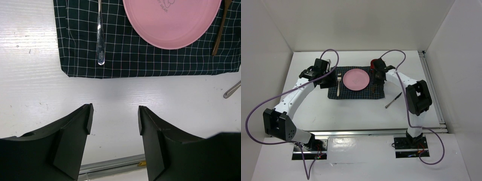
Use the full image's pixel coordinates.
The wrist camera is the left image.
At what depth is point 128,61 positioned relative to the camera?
0.964 feet

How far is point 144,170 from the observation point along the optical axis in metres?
0.416

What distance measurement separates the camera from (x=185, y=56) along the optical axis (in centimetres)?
31.6

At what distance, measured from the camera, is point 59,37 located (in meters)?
0.258

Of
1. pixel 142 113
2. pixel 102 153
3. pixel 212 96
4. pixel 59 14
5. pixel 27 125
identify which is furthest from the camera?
pixel 212 96

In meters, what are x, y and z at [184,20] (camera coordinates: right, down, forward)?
(0.130, -0.145, 0.297)

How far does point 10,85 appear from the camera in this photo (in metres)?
0.266

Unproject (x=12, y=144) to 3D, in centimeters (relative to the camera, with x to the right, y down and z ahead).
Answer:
(-3.3, 1.6, 4.5)

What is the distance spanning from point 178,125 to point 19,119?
0.372 m

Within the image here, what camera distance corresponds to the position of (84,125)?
130mm

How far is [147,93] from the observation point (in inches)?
13.37

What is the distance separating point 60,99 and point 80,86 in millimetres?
48

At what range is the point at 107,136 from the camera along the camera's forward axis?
351mm

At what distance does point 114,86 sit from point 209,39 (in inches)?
9.18

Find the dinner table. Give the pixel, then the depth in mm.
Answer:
[113, 94], 320 mm

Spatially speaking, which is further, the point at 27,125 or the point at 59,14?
the point at 27,125

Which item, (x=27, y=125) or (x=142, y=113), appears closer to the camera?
(x=142, y=113)

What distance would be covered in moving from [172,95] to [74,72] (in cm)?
23.3
